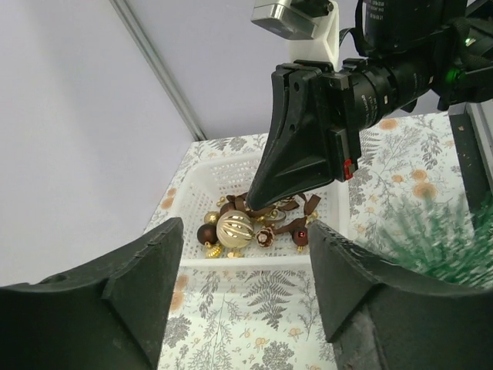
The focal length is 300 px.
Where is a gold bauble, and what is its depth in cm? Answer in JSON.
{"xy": [235, 227], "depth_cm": 57.7}
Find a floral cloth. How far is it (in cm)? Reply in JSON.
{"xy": [235, 320], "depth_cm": 53.0}
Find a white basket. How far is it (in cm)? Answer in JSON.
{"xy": [214, 179], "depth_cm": 71.5}
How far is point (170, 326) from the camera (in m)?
0.568
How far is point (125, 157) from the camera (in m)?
0.730
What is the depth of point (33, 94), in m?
0.540
